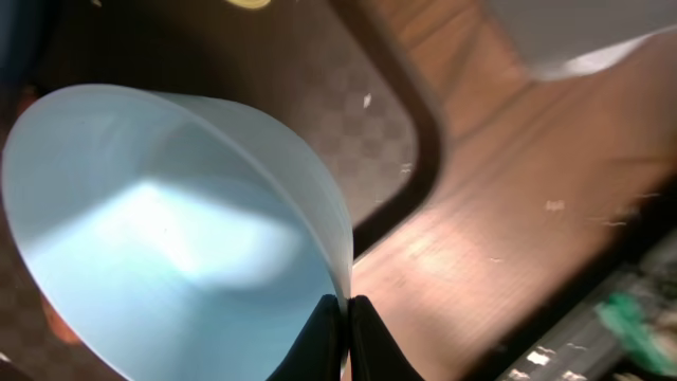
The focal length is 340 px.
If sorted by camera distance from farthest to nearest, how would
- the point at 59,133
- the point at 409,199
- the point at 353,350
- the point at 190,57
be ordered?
1. the point at 409,199
2. the point at 190,57
3. the point at 59,133
4. the point at 353,350

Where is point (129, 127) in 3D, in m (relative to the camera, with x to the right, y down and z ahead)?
(-0.075, -0.023, 0.121)

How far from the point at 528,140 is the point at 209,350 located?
0.705ft

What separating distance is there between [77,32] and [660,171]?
0.369m

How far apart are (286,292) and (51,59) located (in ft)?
0.516

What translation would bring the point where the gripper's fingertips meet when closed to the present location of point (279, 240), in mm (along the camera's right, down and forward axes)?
(-24, -14, 45)

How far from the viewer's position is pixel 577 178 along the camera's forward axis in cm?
23.3

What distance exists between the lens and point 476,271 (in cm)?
23.7

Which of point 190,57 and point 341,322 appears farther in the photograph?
point 190,57

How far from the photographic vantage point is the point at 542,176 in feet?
0.747

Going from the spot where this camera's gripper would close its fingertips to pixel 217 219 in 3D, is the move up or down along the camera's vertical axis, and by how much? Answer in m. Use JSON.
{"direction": "up", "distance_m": 0.022}

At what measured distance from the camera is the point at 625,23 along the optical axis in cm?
13.8

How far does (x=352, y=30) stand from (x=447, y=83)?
0.063 metres

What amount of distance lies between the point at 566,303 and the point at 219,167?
267mm

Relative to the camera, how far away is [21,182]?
0.113 metres

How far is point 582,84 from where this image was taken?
8.51 inches

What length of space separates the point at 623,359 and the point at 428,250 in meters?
0.193

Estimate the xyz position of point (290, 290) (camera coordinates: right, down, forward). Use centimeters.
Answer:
(-2.1, 4.2, 14.4)

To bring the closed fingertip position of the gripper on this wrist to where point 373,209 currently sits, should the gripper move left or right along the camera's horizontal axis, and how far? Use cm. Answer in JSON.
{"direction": "right", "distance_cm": 2.1}

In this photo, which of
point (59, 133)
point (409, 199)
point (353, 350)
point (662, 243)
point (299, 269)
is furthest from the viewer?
point (662, 243)

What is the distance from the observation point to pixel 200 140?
128mm

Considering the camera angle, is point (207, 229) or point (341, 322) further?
point (207, 229)

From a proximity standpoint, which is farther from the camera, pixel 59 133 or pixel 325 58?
pixel 325 58

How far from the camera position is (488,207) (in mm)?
227

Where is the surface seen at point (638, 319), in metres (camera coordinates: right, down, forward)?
(0.212, 0.091, 0.243)

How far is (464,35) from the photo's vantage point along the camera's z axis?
19.5 cm

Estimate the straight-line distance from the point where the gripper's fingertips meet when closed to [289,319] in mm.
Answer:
55
